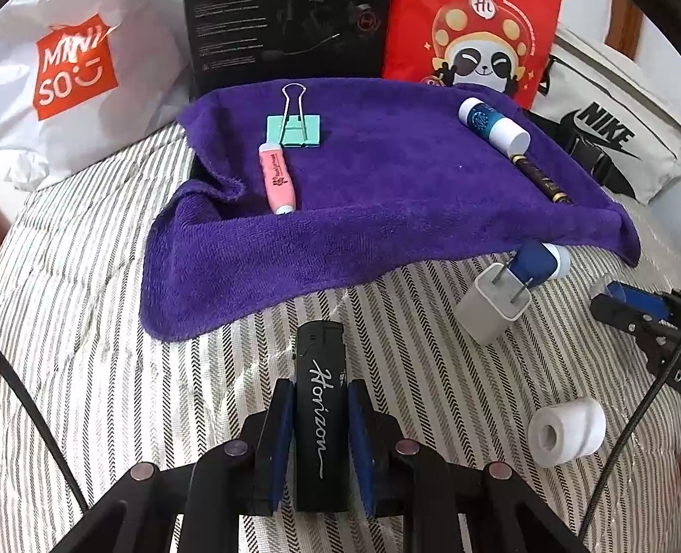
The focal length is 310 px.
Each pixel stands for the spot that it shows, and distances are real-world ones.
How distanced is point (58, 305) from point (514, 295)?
0.859 feet

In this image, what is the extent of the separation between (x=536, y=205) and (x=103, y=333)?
26.0cm

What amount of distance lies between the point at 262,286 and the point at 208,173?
77 mm

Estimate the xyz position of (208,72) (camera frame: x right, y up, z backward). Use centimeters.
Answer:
(-13.2, 22.0, -25.2)

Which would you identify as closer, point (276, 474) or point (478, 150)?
point (276, 474)

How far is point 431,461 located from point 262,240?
0.105 m

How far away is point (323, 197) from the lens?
19.0 cm

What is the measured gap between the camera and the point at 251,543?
8.1 centimetres

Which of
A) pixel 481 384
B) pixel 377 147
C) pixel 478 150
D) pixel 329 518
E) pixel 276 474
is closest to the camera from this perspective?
pixel 276 474

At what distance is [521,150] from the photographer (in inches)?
9.92

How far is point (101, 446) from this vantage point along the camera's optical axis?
94mm

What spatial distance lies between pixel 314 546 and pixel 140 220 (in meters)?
0.216

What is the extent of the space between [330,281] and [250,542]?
0.123 meters

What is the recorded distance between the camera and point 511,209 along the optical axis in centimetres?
15.1

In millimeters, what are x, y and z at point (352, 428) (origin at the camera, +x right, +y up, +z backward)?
(5, -50, -94)

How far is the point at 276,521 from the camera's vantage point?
3.47 inches

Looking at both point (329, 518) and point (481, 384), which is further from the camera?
point (481, 384)

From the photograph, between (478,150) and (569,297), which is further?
(478,150)

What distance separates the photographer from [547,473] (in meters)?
0.101

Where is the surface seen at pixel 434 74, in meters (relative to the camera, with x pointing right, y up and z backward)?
(0.111, 0.237, -0.291)

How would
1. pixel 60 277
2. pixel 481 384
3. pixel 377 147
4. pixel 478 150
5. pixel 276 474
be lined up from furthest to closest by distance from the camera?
1. pixel 478 150
2. pixel 377 147
3. pixel 60 277
4. pixel 481 384
5. pixel 276 474

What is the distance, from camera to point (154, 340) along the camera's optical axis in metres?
0.130

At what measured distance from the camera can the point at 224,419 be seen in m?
0.112
